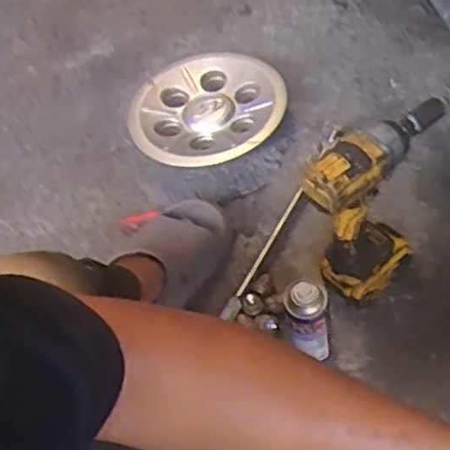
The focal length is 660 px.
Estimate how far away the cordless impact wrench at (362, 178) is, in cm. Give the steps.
Edge pixels: (414, 107), (364, 301)
Physical size across the view ≈ 25.3 cm
Size in pixels = √((414 - 364)² + (301 - 107)²) = 200 px
Distance from the camera = focal length × physical size / size in pixels = 660 × 25.3 / 200 = 83.5 cm
